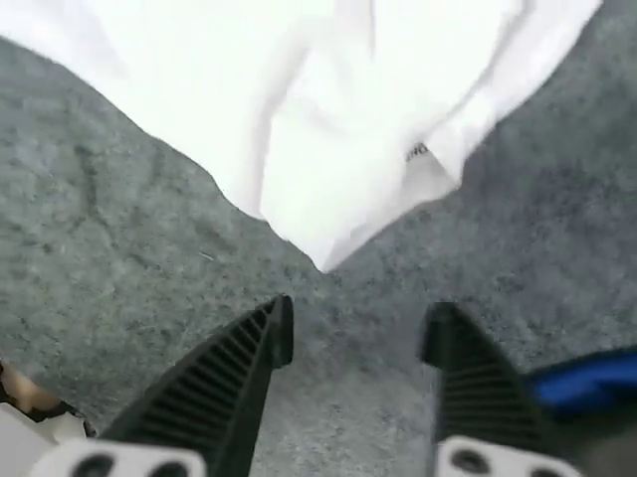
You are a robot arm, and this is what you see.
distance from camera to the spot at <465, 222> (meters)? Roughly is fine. 0.18 m
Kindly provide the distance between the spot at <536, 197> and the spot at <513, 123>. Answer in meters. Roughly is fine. 0.03 m
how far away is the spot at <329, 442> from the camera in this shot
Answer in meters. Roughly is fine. 0.25 m
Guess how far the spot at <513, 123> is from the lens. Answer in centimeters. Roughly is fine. 17 cm
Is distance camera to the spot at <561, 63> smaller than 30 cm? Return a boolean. true
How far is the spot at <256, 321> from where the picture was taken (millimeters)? 121 mm
